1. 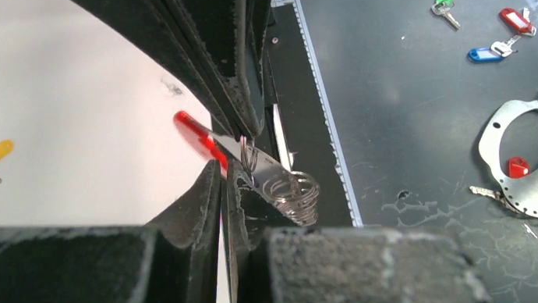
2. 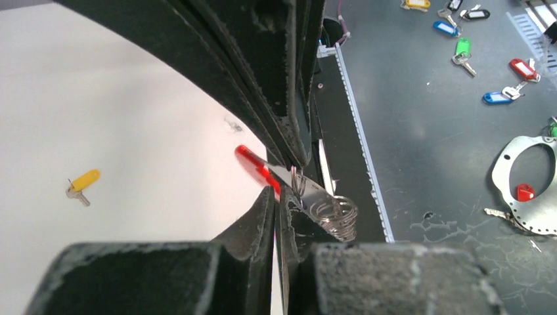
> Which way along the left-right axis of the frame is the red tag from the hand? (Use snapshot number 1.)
Right.
